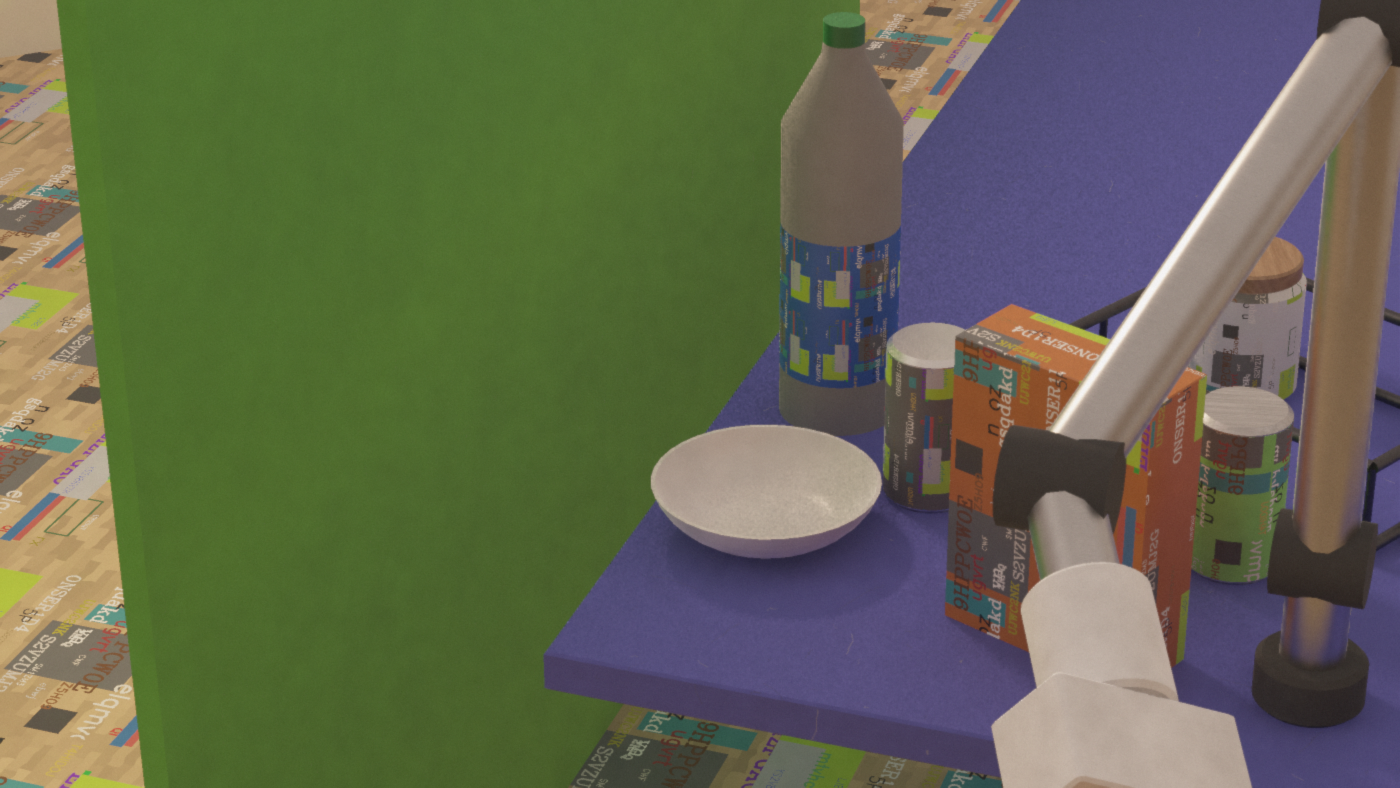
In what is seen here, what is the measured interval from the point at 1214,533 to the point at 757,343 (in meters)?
1.367

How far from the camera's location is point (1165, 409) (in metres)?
1.856

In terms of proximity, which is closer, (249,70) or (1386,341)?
(249,70)

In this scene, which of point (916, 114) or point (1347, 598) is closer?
point (1347, 598)

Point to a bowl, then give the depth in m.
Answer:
(766, 489), 2.171 m

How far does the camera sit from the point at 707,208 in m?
3.127

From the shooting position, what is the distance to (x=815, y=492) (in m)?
2.161

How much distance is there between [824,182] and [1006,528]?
325mm

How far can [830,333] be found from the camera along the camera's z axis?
7.258ft

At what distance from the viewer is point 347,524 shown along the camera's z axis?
2.378 meters

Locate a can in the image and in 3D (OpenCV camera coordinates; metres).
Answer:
(1240, 483), at (0.359, 0.060, 2.022)

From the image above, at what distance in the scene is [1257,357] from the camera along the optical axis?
7.404 ft

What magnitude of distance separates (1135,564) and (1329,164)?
29.6 cm

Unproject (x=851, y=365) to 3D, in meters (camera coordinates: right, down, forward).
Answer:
(0.111, -0.021, 2.224)

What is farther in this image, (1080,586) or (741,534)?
(741,534)

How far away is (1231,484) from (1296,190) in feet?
1.339

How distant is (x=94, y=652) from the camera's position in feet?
10.525

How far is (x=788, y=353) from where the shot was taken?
2.243 meters

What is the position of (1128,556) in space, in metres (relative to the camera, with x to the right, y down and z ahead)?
(0.268, 0.102, 1.901)
